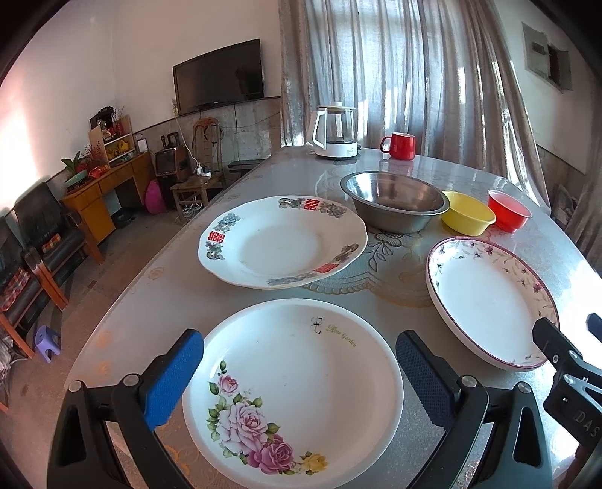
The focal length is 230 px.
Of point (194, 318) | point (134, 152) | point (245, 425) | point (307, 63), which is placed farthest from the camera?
point (134, 152)

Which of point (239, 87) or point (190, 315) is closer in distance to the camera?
point (190, 315)

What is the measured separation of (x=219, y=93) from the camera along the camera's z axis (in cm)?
162.4

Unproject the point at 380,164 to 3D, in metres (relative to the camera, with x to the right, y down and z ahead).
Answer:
(0.240, -0.285, 0.602)

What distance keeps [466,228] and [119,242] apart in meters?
2.715

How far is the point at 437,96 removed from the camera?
1199mm

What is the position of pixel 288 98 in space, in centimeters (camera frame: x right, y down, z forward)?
(-8.3, -131.8, 152.4)

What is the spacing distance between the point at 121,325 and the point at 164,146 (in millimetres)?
2638

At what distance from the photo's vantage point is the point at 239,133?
1.902 metres

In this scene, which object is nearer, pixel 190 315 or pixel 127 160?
pixel 190 315

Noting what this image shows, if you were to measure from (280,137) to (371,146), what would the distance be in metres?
0.804

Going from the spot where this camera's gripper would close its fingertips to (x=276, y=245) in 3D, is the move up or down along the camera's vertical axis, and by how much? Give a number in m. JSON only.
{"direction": "up", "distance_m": 0.056}

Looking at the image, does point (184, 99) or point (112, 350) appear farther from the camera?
point (184, 99)

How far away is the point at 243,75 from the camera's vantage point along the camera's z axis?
1.494 m

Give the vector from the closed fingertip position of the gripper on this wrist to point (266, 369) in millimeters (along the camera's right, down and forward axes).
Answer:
(-25, 50, 35)

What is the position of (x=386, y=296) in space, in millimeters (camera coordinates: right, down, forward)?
(92, 36, 226)

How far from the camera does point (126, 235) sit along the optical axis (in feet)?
6.631

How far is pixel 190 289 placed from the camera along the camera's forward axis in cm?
24.9

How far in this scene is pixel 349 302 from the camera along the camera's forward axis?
22.4 centimetres

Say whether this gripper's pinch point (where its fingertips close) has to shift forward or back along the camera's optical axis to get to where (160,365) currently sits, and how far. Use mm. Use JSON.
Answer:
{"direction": "back", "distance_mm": 61}

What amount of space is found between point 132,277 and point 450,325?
6.436ft

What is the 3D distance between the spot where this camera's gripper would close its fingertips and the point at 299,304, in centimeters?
5.8

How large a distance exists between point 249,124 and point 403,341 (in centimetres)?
222.9

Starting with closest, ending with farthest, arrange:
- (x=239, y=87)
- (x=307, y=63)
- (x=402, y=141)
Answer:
1. (x=402, y=141)
2. (x=307, y=63)
3. (x=239, y=87)

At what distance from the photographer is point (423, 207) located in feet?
1.106

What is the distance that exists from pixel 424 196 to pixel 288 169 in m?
0.359

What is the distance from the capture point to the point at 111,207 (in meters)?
2.068
